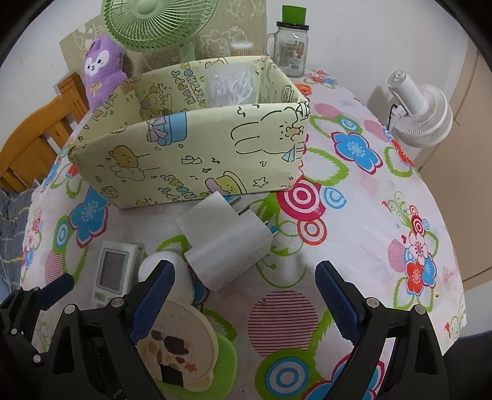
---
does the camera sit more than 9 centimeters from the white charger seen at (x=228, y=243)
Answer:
yep
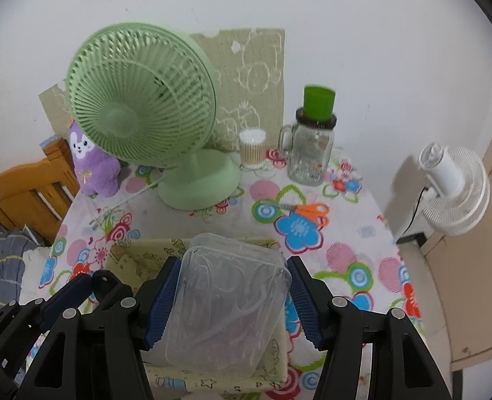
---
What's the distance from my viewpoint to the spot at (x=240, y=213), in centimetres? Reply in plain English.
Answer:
It's roughly 37 centimeters from the lens.
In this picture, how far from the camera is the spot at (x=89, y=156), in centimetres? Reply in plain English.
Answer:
It's roughly 35 centimeters from the lens.
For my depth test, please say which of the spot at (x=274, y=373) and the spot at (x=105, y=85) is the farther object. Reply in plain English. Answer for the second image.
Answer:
The spot at (x=105, y=85) is further.
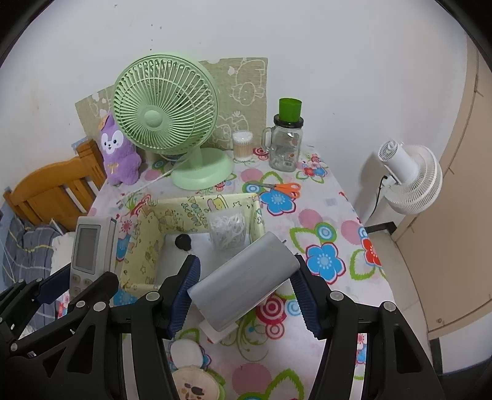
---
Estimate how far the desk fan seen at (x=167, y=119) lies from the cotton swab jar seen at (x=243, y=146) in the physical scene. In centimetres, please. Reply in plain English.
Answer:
roughly 25 centimeters
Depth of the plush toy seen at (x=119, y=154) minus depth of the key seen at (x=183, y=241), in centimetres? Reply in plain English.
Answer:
The plush toy seen at (x=119, y=154) is farther by 8 centimeters.
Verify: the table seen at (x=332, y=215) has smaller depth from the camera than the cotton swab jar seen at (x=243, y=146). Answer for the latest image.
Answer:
yep
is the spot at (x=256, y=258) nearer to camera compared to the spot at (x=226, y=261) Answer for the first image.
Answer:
nope
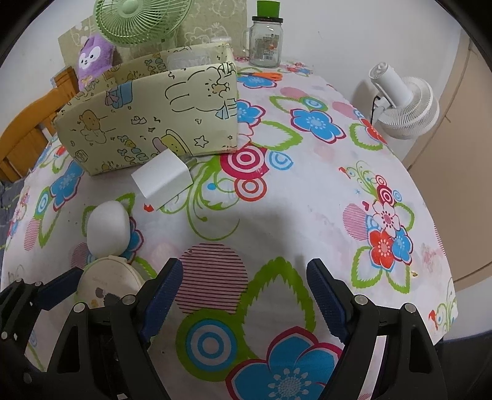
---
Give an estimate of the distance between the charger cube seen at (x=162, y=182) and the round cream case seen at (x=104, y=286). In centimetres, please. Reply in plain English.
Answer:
roughly 10 centimeters
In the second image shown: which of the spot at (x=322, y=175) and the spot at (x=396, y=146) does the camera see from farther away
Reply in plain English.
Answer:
Probably the spot at (x=396, y=146).
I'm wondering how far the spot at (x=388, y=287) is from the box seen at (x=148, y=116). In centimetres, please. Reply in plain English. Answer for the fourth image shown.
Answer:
Best guess: 26 centimeters.
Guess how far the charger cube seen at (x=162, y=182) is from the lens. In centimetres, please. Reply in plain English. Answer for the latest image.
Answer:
The camera is 15 centimeters from the charger cube seen at (x=162, y=182).
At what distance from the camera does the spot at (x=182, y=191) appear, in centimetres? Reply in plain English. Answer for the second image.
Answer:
Roughly 39 centimeters from the viewpoint.
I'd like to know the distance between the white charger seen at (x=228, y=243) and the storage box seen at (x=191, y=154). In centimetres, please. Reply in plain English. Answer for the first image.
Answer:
Straight line: 7 centimeters.
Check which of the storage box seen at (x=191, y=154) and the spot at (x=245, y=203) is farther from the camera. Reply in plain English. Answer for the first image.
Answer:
The spot at (x=245, y=203).
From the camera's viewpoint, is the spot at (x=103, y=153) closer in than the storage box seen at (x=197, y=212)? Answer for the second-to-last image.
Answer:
nope
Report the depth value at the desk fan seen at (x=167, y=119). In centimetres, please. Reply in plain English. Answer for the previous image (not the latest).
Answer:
About 27 centimeters.
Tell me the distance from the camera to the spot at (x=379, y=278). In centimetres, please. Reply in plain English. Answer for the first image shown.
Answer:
14 centimeters or so.
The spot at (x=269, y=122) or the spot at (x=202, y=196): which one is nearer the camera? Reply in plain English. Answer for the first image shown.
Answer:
The spot at (x=269, y=122), I think.
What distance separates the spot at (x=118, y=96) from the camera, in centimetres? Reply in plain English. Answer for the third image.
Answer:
I'd say 24 centimeters.
